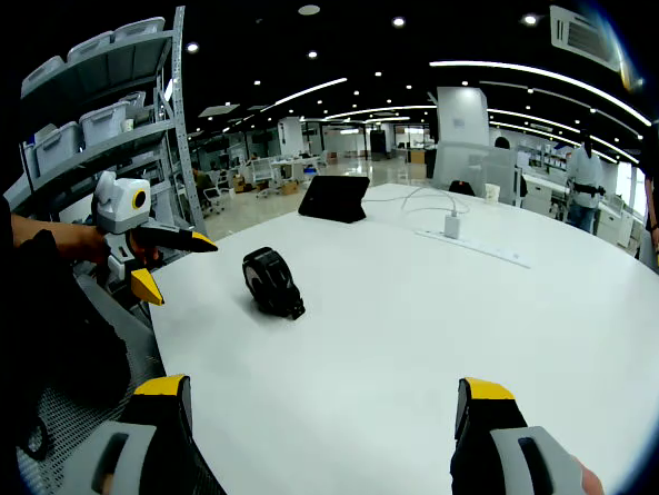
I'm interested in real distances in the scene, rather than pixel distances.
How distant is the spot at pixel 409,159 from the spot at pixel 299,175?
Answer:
103.1 in
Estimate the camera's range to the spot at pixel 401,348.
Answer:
9.6 in
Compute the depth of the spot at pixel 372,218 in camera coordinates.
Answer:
26.4 in
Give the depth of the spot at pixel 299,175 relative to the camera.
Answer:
183.4 in
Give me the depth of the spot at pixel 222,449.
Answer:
5.4 in
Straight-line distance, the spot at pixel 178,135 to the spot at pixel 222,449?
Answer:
43.1 in
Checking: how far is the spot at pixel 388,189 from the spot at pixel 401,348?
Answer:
35.3 in
